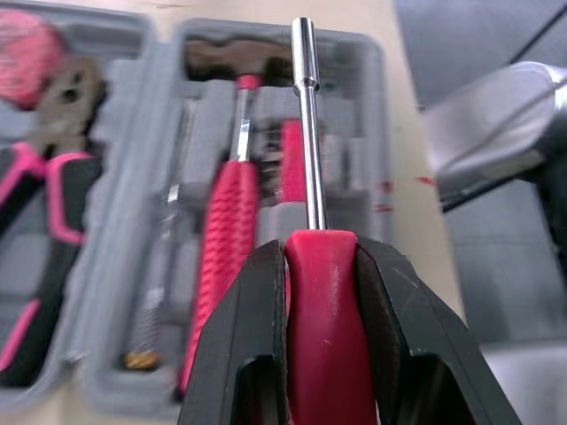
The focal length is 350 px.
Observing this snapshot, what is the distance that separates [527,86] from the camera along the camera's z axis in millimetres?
291

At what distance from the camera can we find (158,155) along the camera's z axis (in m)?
0.16

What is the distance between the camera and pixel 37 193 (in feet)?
0.52

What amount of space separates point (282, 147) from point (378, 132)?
0.05 m

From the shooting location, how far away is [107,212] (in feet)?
0.48

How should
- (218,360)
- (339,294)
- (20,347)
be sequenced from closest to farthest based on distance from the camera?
1. (218,360)
2. (339,294)
3. (20,347)

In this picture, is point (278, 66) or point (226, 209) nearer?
point (226, 209)

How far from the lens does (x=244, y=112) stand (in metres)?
0.17

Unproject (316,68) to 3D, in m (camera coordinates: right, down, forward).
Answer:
(0.011, -0.050, 0.119)

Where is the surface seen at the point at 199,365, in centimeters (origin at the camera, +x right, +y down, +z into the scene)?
(-1.4, 2.5, 5.7)

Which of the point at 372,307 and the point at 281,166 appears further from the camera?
the point at 281,166

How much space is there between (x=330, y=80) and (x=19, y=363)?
18.6 centimetres

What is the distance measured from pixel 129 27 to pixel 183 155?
0.09 meters

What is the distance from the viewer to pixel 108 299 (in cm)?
13.3

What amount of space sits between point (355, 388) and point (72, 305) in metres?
0.11

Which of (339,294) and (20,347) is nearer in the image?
(339,294)

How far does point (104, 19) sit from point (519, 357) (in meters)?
0.34

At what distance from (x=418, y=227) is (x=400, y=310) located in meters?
0.12

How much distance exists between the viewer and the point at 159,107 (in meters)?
0.17

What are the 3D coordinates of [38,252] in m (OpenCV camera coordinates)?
(-0.106, 0.016, 0.149)

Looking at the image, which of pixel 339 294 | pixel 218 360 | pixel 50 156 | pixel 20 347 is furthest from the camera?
pixel 50 156

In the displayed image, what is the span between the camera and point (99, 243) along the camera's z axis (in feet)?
0.46

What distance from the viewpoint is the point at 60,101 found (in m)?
0.17
